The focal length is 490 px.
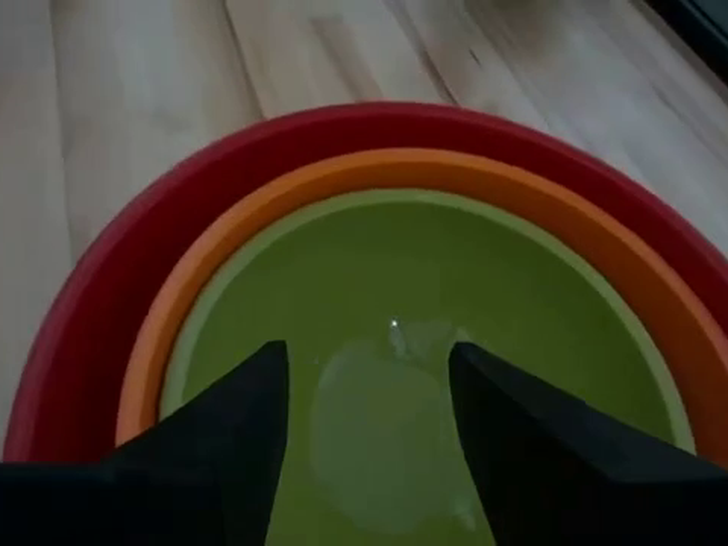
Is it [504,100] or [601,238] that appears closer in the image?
[601,238]

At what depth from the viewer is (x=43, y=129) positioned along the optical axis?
31.8 cm

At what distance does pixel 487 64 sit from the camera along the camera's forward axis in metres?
0.418

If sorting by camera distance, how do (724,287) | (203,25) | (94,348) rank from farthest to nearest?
(203,25)
(724,287)
(94,348)

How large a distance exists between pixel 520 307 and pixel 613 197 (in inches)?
2.38

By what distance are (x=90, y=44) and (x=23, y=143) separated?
4.21 inches

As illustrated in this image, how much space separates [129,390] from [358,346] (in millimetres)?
113

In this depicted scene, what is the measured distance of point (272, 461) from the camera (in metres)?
0.087

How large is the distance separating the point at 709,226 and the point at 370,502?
30.9 cm

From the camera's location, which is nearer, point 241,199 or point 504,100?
point 241,199

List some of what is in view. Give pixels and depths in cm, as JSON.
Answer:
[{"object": "orange bowl", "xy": [181, 296], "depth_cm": 17.7}, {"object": "lime green bowl", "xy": [442, 288], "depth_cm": 23.8}, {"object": "red bowl", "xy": [82, 304], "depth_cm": 16.1}]

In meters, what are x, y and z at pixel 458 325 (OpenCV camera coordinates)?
(0.045, 0.025, 0.241)

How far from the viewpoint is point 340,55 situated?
39.7 centimetres

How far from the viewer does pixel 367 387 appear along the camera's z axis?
0.238 m

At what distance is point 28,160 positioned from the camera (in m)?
0.304

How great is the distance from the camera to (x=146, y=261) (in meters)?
0.181

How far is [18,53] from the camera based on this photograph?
350 millimetres

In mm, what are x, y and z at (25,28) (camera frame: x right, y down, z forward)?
(-267, -194, 364)
